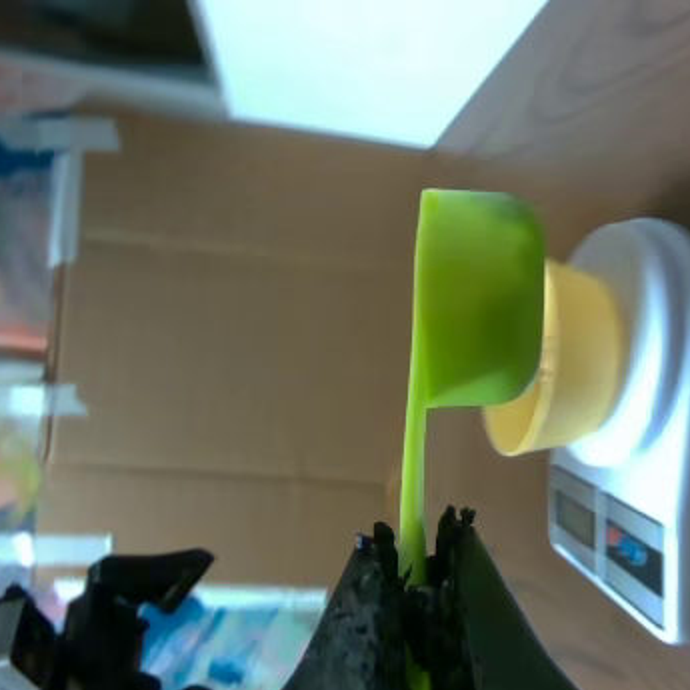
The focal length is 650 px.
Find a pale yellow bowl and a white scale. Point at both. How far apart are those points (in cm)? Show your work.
Pale yellow bowl: at (559, 411), depth ≈ 33.1 cm
White scale: at (631, 479), depth ≈ 35.6 cm
Offset across the image ≈ 6.0 cm
Depth offset = 35.6 − 33.1 = 2.5 cm
Distance = √(offset across the image² + depth offset²) = √(6.0² + 2.5²) = 6.5 cm
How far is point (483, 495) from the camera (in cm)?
67.4
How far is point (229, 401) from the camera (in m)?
1.12
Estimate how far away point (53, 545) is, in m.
1.10
